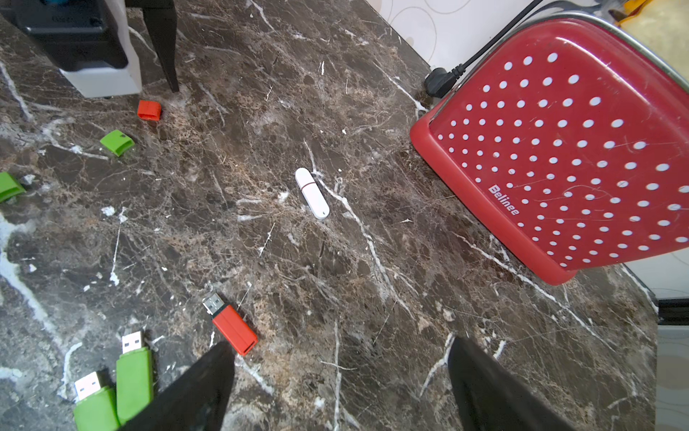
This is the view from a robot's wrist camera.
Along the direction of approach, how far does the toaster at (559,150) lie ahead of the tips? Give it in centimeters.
16.8

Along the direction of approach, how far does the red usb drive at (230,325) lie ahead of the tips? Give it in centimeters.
7.8

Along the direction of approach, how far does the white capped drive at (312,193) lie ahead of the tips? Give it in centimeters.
18.4

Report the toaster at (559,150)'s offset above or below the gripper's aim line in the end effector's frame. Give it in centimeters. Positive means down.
-3.7

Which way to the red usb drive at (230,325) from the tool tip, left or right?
left

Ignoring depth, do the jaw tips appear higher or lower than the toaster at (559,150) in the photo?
lower

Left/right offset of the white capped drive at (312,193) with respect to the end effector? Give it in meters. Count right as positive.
-0.036

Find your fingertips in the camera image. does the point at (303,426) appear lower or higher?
lower

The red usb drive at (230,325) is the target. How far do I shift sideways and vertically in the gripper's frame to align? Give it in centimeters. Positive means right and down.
[-9.6, 7.9]

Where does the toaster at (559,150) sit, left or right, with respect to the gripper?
right

